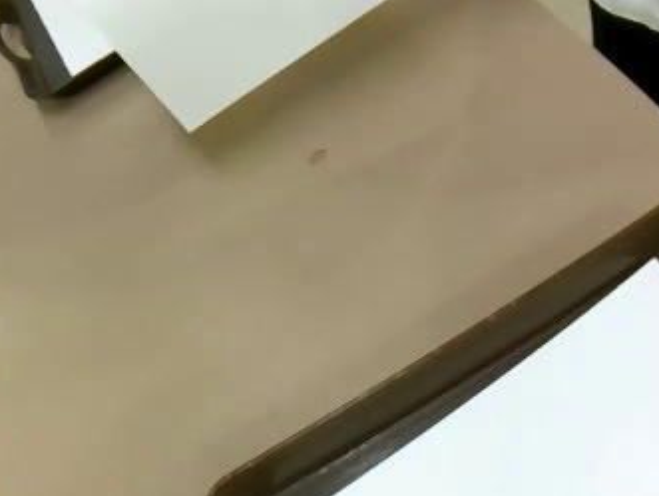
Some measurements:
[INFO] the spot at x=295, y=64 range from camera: 61.3 cm
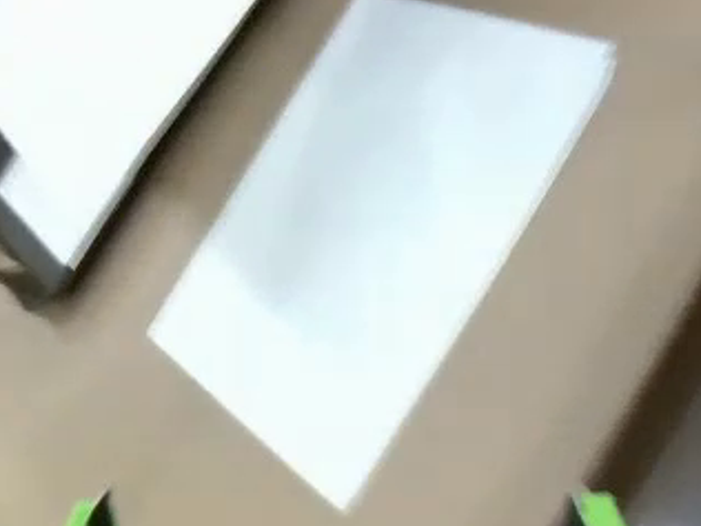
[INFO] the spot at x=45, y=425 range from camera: 58.4 cm
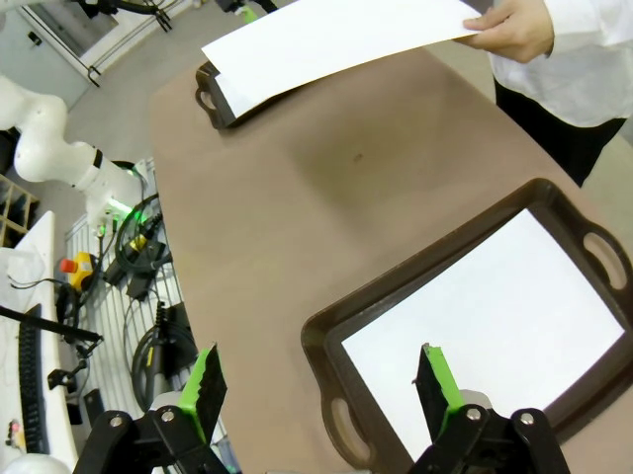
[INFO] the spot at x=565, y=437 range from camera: 28.0 cm
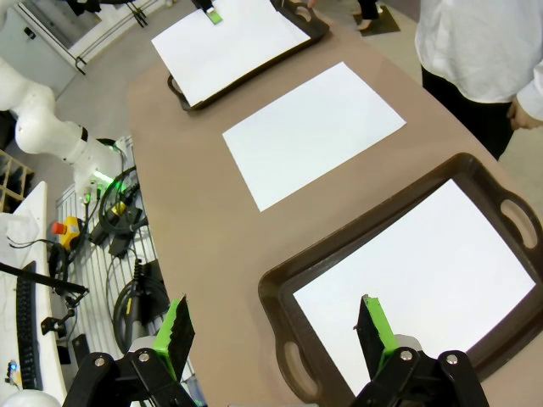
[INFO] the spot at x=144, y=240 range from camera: 76.7 cm
